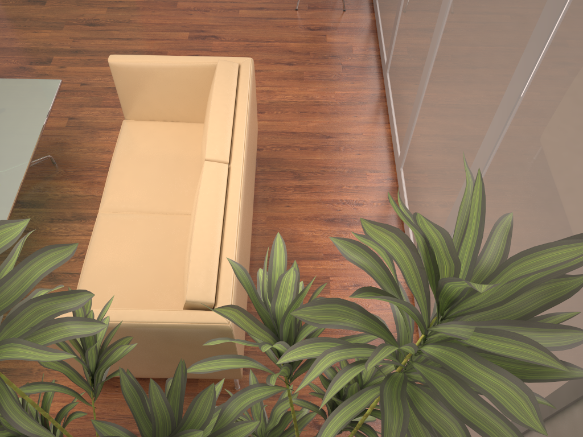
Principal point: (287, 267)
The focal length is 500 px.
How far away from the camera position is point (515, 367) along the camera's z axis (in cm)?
99

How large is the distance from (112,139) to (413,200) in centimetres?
224

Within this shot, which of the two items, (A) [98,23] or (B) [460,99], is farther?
(A) [98,23]

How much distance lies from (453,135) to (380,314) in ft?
3.67

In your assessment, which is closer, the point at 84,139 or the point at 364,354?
the point at 364,354

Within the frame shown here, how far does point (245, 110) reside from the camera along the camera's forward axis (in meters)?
2.75

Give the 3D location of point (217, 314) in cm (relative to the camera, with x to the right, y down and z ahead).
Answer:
(-29, 20, 209)

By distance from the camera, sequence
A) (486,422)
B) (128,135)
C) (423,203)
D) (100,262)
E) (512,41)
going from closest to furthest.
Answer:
(486,422)
(512,41)
(100,262)
(423,203)
(128,135)

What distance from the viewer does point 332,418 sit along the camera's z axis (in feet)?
3.82

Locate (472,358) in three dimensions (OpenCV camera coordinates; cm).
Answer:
(35, 17, 97)

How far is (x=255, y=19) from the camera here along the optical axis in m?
4.57

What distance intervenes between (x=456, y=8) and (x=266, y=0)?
288 centimetres

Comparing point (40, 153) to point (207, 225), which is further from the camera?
point (40, 153)

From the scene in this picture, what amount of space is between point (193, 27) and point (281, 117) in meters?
1.40

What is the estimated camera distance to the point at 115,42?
14.3ft

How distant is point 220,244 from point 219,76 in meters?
1.14

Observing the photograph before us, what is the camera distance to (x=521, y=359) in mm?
802

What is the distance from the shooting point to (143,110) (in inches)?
126

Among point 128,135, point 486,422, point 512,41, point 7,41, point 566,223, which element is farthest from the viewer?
point 7,41

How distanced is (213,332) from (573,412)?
1317 millimetres

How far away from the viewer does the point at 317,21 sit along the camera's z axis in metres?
4.55

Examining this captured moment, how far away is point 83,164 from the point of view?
360cm

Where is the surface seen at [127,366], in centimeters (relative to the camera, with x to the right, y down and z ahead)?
(-78, 48, 244)
